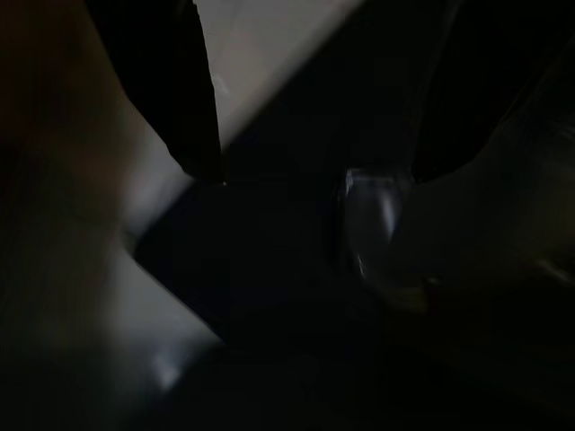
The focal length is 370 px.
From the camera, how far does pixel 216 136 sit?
93 mm
